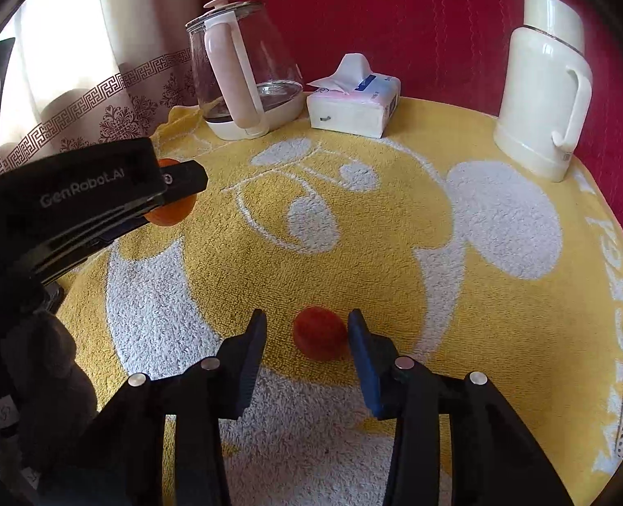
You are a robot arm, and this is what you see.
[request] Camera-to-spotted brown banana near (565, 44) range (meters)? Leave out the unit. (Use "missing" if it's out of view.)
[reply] missing
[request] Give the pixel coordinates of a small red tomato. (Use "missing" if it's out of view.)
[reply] (318, 332)
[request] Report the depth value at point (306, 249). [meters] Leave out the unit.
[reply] 0.176
